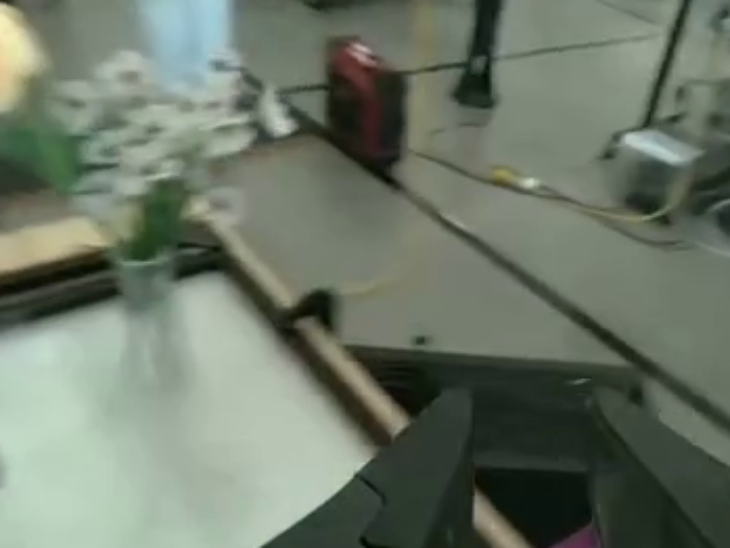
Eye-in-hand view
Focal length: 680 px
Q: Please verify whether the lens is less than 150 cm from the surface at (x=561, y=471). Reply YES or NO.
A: YES
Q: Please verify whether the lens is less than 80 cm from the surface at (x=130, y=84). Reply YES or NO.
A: YES
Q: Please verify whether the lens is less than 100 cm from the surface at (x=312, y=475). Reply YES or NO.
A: YES
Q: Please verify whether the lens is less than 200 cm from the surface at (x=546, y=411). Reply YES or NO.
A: YES
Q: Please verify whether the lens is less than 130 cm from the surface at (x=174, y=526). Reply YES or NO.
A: YES
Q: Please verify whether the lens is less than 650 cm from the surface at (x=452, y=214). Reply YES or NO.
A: YES
